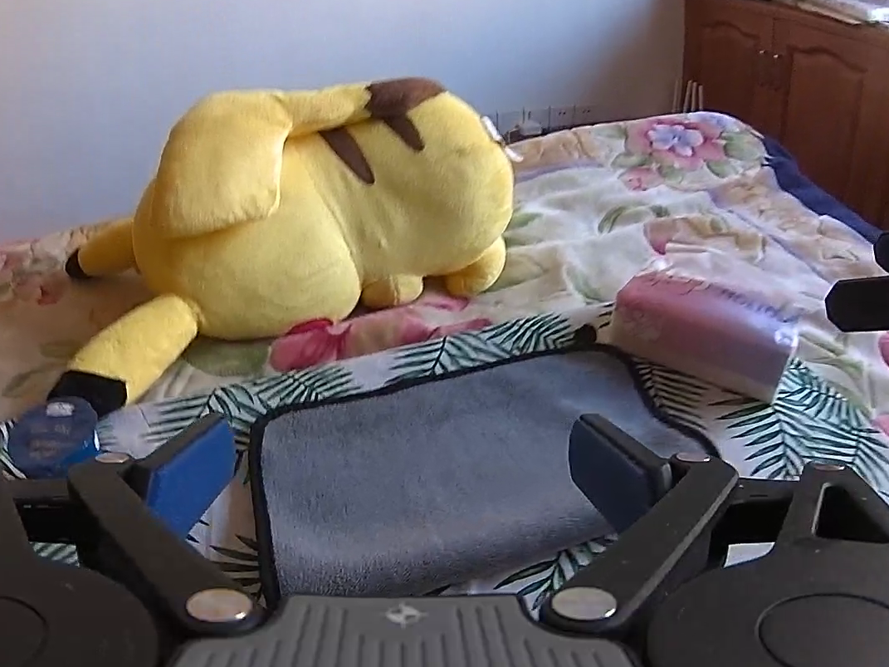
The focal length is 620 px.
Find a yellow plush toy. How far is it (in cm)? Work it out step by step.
Location: (318, 204)
Opposite edges: (220, 92), (294, 326)
Size in pixels = sqrt((294 - 220)^2 + (326 - 92)^2) = 245 px
True size: about 23.1 cm
Distance = focal length * true size / size in pixels = 620 * 23.1 / 245 = 58.5 cm
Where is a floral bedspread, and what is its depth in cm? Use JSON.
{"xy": [691, 204], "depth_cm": 78.4}
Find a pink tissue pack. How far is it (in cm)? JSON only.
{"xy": [708, 325], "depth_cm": 43.9}
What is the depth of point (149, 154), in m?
1.48
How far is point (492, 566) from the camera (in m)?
0.32
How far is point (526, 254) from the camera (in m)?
0.69
